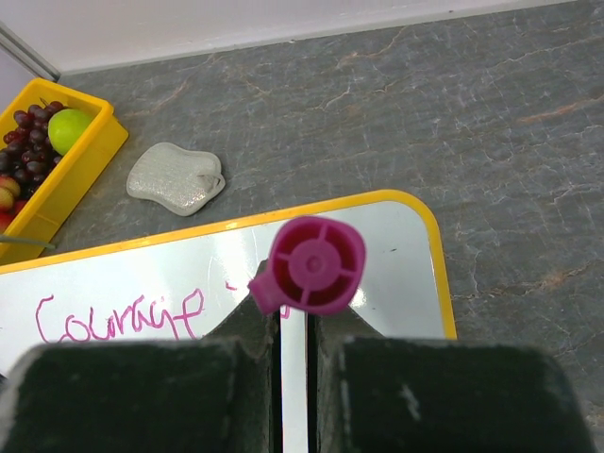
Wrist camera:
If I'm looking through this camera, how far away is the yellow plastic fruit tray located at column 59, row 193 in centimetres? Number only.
51.9
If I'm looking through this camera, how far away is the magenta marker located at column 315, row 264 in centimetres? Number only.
7.1
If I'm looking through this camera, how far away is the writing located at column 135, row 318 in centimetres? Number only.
23.6
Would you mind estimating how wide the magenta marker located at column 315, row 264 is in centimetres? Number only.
1.9
